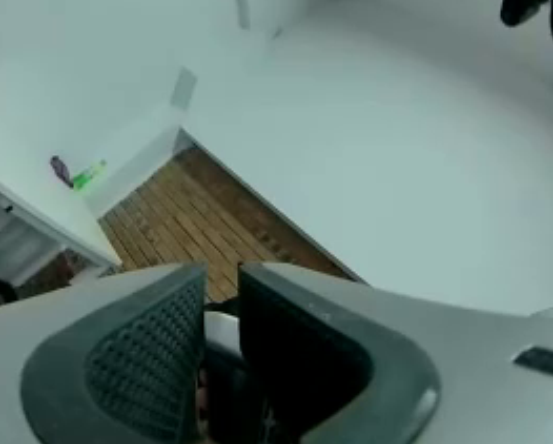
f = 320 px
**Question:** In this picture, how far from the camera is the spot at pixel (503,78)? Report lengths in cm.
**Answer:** 150.6 centimeters

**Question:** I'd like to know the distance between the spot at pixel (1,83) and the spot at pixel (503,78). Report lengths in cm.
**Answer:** 239.8 centimeters

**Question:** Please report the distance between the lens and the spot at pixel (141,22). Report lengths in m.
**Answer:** 1.048 meters

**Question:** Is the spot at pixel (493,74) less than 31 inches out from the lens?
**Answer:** no

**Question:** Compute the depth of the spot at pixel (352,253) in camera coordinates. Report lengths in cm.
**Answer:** 129.2 centimeters

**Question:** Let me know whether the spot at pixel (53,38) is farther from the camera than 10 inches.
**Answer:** yes

